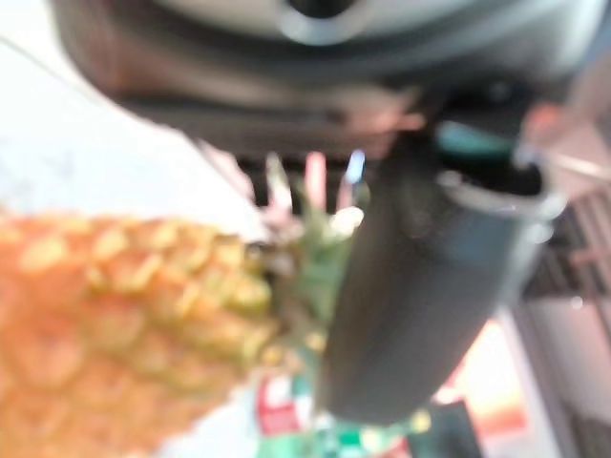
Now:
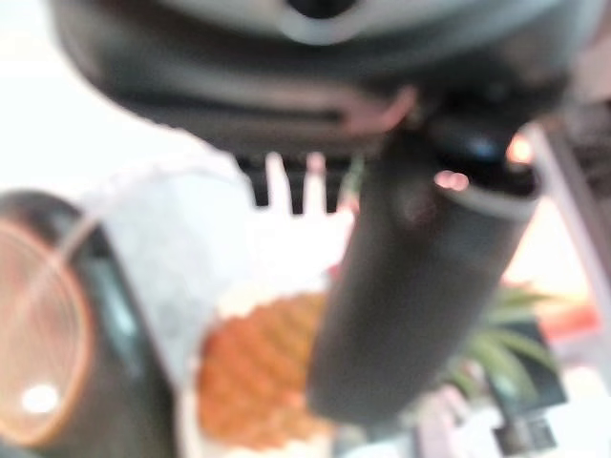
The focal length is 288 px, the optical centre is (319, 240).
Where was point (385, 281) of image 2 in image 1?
on the gripper
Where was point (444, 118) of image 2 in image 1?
on the gripper
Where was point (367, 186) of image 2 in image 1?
on the gripper
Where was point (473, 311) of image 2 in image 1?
on the gripper
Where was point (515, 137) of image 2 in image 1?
on the gripper
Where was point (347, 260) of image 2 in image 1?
moved
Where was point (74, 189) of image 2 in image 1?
out of view
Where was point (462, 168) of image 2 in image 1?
on the gripper
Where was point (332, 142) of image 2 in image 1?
on the gripper
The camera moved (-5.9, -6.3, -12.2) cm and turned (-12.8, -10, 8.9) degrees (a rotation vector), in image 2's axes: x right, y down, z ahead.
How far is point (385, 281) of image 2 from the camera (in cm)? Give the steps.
Match in image 1: it moves with the camera, so can't triangulate
Estimated depth ~ 7.3 cm
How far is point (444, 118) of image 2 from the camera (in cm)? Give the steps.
Match in image 1: it moves with the camera, so can't triangulate
Estimated depth ~ 5.3 cm
